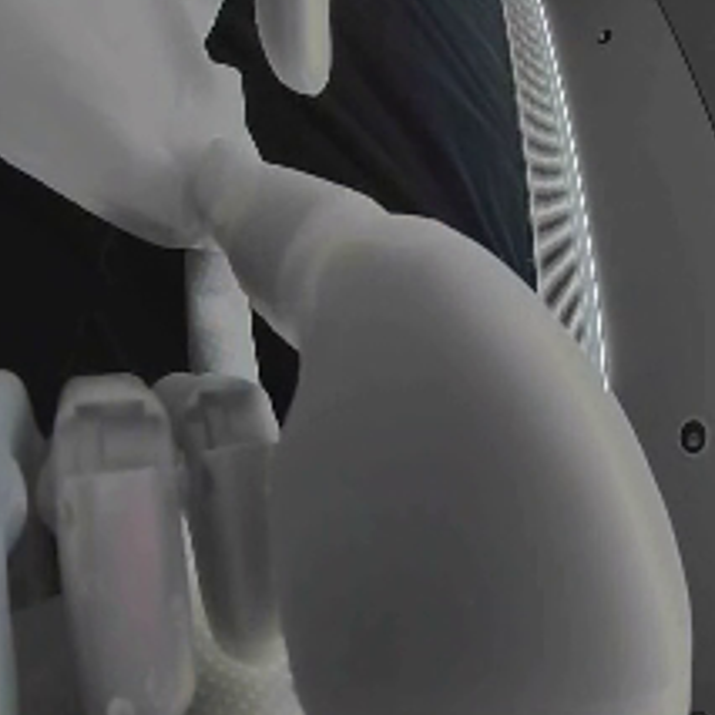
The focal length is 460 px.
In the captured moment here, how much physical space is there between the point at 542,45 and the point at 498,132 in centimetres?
61.7

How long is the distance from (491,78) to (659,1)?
781 millimetres

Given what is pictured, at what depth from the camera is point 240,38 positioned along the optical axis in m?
0.792

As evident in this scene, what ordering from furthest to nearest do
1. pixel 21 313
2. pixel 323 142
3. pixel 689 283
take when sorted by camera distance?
pixel 689 283 > pixel 323 142 > pixel 21 313

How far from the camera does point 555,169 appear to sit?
1655mm

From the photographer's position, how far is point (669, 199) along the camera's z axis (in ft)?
4.215

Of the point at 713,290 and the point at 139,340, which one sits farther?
the point at 713,290

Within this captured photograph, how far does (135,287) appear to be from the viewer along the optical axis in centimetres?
57.2

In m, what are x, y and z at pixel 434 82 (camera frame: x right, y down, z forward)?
(0.263, -0.707, 1.349)

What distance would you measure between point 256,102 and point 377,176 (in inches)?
13.58

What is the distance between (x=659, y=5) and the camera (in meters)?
1.411

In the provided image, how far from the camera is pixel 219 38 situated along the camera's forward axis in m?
0.747

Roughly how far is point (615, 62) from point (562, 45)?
1.056ft

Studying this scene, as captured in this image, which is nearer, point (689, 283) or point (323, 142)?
point (323, 142)

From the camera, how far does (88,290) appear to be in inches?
20.46

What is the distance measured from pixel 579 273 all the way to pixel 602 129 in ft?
1.665

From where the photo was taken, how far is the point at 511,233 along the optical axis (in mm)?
1551

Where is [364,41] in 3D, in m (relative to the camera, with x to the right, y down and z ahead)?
(0.031, -0.680, 1.104)

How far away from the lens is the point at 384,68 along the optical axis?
3.766ft

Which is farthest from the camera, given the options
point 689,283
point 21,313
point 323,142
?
point 689,283

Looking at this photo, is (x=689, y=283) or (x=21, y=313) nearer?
(x=21, y=313)

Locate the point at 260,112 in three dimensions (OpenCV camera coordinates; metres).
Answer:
(-0.181, -0.377, 0.799)

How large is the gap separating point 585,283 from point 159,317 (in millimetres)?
1368
